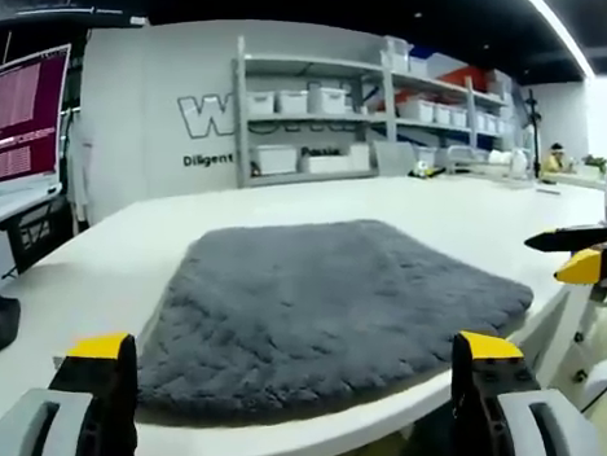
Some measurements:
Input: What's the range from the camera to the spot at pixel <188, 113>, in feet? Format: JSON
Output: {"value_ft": 8.2}
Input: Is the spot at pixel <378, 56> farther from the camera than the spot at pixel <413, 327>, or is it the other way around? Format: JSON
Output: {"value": "spot at pixel <378, 56>"}
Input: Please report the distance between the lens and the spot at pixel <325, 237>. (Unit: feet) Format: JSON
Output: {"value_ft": 1.3}
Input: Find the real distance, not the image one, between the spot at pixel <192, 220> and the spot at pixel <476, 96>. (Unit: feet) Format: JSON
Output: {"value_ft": 13.7}
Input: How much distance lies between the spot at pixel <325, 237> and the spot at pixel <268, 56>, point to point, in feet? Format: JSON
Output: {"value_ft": 7.7}
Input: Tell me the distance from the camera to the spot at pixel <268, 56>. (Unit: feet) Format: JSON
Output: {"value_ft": 6.9}
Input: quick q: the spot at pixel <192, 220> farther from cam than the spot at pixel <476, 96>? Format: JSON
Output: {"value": false}
